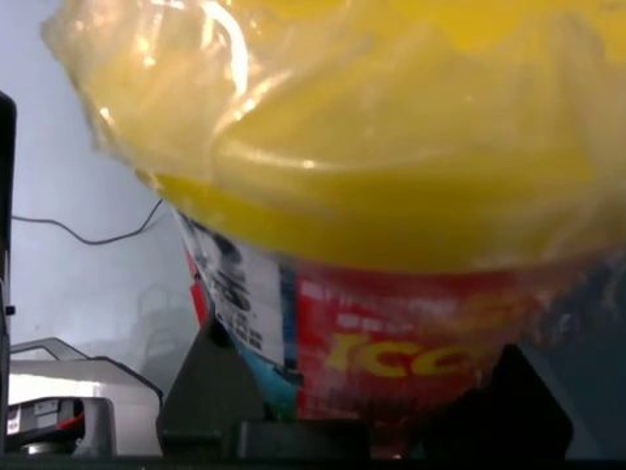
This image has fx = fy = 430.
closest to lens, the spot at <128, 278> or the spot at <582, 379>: the spot at <582, 379>
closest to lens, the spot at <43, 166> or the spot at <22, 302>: the spot at <22, 302>
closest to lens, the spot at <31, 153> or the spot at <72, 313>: the spot at <72, 313>
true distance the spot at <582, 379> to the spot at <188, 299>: 101.9 cm
